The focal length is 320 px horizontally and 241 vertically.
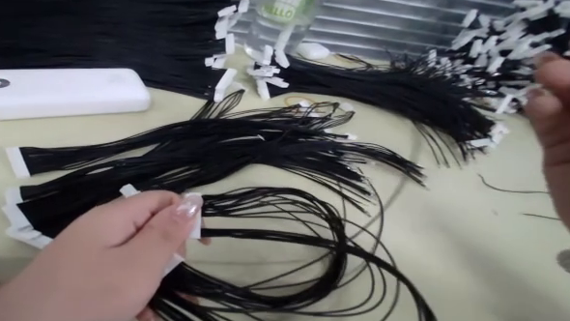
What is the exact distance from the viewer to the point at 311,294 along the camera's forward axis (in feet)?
0.614

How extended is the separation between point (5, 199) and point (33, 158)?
0.165 feet

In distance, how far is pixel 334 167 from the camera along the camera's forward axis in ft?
1.064

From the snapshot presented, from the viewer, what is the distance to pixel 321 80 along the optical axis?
0.424 meters

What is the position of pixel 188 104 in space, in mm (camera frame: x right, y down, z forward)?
(-105, -83, 339)

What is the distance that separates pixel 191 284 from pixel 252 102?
0.296 metres

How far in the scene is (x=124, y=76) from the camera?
0.966 feet

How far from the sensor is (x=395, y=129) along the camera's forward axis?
42.1 cm

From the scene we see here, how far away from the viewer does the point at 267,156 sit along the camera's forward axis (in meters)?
0.296

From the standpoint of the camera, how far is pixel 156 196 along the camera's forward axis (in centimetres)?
15.4

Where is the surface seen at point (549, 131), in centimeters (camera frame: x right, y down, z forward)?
(13.6, -1.9, 21.6)

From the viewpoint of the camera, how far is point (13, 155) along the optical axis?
0.627 ft

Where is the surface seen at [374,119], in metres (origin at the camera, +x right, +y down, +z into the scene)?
(0.100, -0.063, 0.428)

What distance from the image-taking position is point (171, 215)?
143mm
